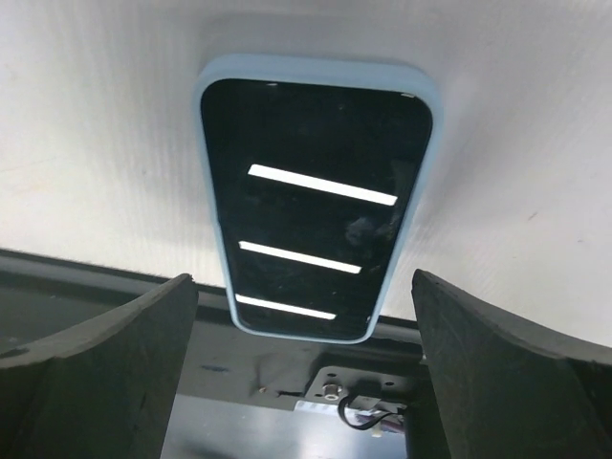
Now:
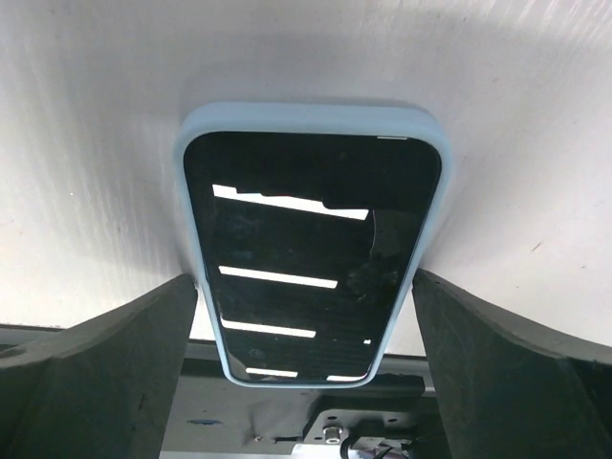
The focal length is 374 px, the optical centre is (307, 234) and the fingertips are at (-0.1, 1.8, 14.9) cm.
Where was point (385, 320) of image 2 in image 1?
[382, 276]
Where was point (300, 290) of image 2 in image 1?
[302, 239]
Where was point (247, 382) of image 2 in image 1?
[254, 330]
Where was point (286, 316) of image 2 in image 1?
[289, 266]
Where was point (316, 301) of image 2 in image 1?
[317, 252]
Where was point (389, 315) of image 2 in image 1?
[385, 271]
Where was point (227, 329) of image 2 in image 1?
[235, 274]
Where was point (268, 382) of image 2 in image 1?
[274, 331]
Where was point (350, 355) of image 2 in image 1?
[349, 310]
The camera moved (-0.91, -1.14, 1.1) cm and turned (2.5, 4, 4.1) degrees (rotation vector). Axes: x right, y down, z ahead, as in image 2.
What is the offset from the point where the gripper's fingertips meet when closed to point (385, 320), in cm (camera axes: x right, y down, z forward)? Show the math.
Same point in image 1: (382, 276)
Lens distortion: small
Without the rotation = (382, 276) rotated by (-2.5, -4, -4.1) degrees = (359, 287)
Shift in y = 287 - 320 = -33 px
Pixels from centre = 287 - 234 = 53 px
Depth = (focal length · move down - pixels from centre · move ahead) / shift = (374 · (-1.14) - 53 · 1.1) / (-33) = (-426.36 - 58.3) / (-33) = -484.66 / (-33) = 14.7 cm
Right of the camera = (x - centre x) · depth / focal length = (385 - 307) · 14.7 / 374 = 3.1 cm
Down from the camera = (y - centre y) · depth / focal length = (320 - 234) · 14.7 / 374 = 3.4 cm
Offset = (right, down, depth) - fingertips = (3.1, 3.4, 14.7) - (-0.1, 1.8, 14.9) = (3.2, 1.6, -0.2) cm
Is that point where the fingertips would close? maybe
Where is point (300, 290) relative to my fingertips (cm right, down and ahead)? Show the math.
Same point in image 1: (302, 239)
Lens distortion: small
Without the rotation = (302, 239) rotated by (-2.5, -4, -4.1) degrees = (277, 257)
Shift in y = 257 - 290 = -33 px
Pixels from centre = 257 - 234 = 23 px
Depth = (focal length · move down - pixels from centre · move ahead) / shift = (374 · (-1.14) - 23 · 1.1) / (-33) = (-426.36 - 25.3) / (-33) = -451.66 / (-33) = 13.7 cm
Right of the camera = (x - centre x) · depth / focal length = (300 - 307) · 13.7 / 374 = -0.3 cm
Down from the camera = (y - centre y) · depth / focal length = (290 - 234) · 13.7 / 374 = 2.1 cm
Offset = (right, down, depth) - fingertips = (-0.3, 2.1, 13.7) - (-0.1, 1.8, 14.9) = (-0.2, 0.3, -1.2) cm
Is that point where the fingertips would close? yes
